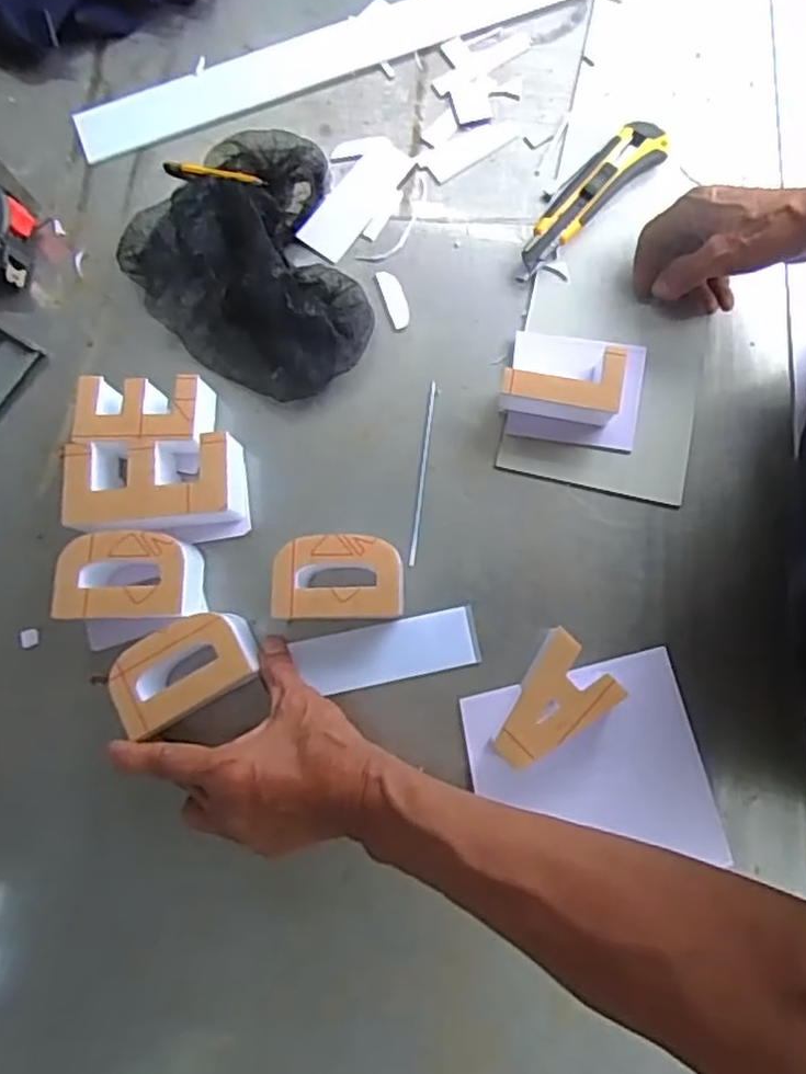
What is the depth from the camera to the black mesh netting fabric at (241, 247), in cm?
56.6
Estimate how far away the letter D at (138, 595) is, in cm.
50.0
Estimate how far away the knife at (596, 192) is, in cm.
59.4
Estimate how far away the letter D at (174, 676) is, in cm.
48.2
